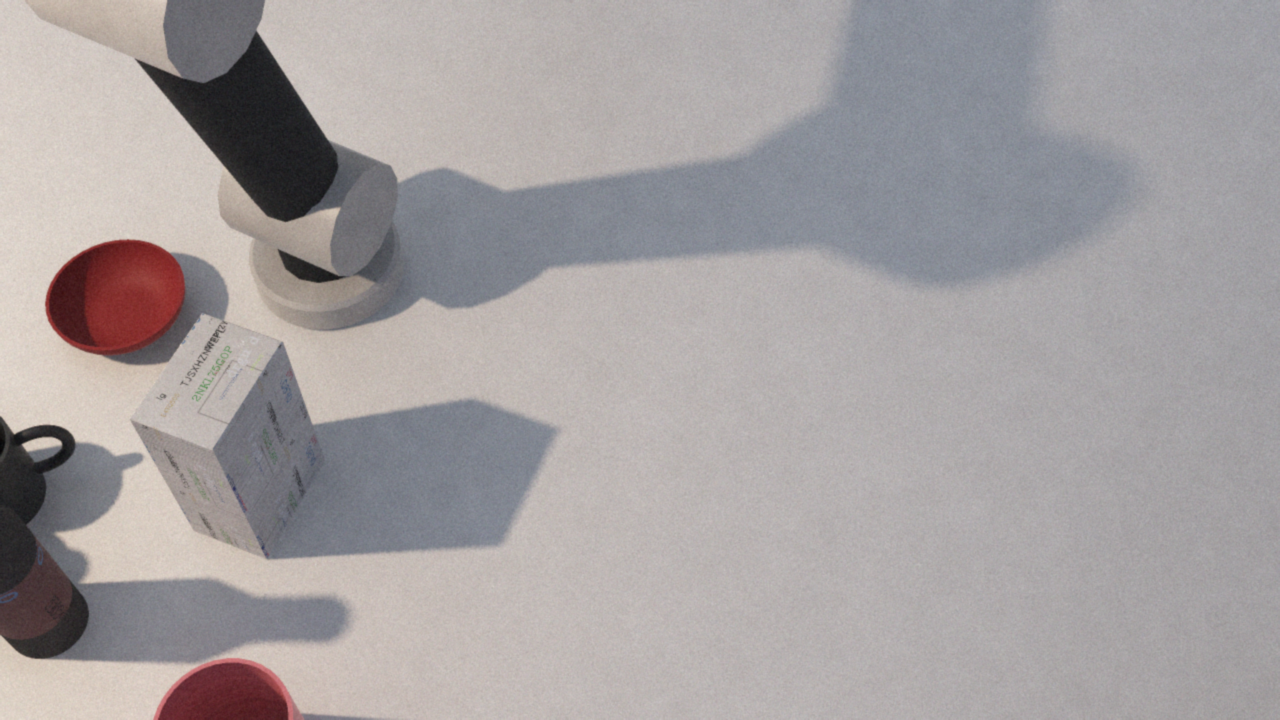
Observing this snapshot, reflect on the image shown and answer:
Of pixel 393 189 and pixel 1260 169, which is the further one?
pixel 1260 169

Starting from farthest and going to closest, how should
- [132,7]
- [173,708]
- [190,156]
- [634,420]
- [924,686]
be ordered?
[190,156]
[634,420]
[924,686]
[173,708]
[132,7]

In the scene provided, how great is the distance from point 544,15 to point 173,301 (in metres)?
0.478

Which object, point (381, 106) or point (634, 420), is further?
point (381, 106)

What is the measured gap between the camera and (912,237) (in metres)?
1.266

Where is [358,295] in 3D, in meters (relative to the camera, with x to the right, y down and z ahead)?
(-0.239, -0.055, 1.176)

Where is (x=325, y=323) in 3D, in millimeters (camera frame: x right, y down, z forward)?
(-269, -31, 1185)

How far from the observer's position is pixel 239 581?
1.071 m

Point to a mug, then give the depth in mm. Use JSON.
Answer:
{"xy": [25, 471], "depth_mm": 1068}

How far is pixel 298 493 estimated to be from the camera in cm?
109.8

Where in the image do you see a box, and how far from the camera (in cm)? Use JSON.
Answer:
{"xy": [231, 434], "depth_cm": 95.0}

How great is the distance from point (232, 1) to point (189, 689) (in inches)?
17.77

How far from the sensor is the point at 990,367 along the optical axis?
119.2cm

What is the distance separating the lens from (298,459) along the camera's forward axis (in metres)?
1.075

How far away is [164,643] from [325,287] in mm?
320

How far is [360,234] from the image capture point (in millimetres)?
1134

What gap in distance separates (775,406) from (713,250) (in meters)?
0.170

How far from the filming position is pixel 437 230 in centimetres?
125.8

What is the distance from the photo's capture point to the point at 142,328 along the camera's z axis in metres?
1.189
